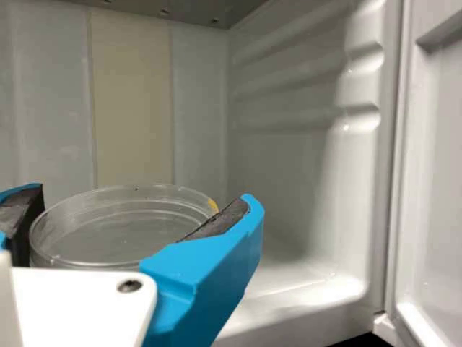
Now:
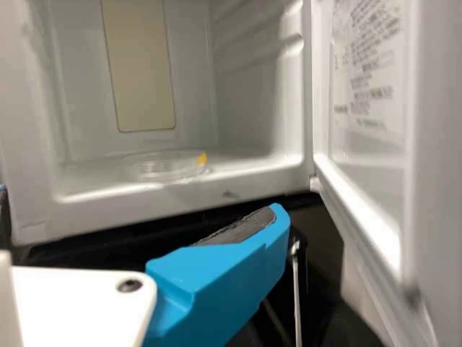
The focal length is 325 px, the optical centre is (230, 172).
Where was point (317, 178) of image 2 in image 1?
[387, 317]
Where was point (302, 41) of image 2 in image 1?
[377, 115]
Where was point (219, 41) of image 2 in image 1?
[238, 89]
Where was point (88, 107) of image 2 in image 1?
[58, 161]
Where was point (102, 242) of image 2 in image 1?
out of view
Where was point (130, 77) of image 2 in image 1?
[119, 125]
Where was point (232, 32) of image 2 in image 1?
[258, 81]
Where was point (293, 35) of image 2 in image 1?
[362, 104]
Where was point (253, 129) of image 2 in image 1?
[277, 211]
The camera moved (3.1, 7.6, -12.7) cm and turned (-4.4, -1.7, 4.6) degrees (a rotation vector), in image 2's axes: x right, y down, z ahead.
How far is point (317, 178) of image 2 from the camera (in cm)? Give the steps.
In image 1: (387, 317)
Lens distortion: small
Corrected for the turn = (387, 317) rotated by (4.4, 1.7, -4.6) degrees = (404, 277)
Parallax in y = 277 - 178 = 99 px
Pixels from centre = 277 - 172 = 105 px
Depth = (focal length * move down - pixels from centre * move ahead) / parallax = (325 * 7.6 - 105 * (-12.7)) / 99 = (2470 - (-1333.5)) / 99 = 3803.5 / 99 = 38.4 cm
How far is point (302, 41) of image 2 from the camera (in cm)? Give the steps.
In image 1: (377, 115)
Lens distortion: small
Corrected for the turn = (377, 115) rotated by (4.4, 1.7, -4.6) degrees = (385, 75)
Parallax in x = 385 - 302 = 83 px
Pixels from centre = 385 - 230 = 155 px
Depth = (focal length * move right - pixels from centre * move ahead) / parallax = (325 * 3.1 - 155 * (-12.7)) / 83 = (1007.5 - (-1968.5)) / 83 = 2976 / 83 = 35.9 cm
